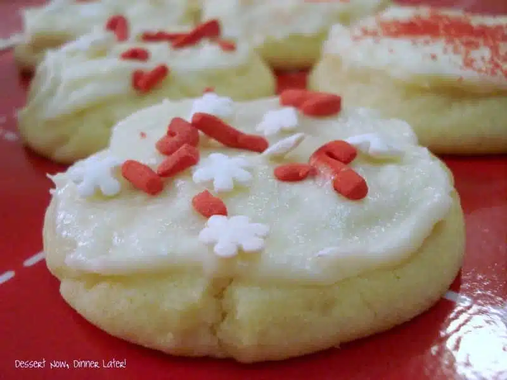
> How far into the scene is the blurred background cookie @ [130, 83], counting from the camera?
193 millimeters
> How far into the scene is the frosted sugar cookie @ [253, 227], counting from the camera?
134 millimeters
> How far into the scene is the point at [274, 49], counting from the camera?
236 millimeters
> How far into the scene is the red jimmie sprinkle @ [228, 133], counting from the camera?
158 millimeters
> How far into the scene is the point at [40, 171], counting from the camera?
193 millimeters
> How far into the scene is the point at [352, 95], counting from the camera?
198 millimeters
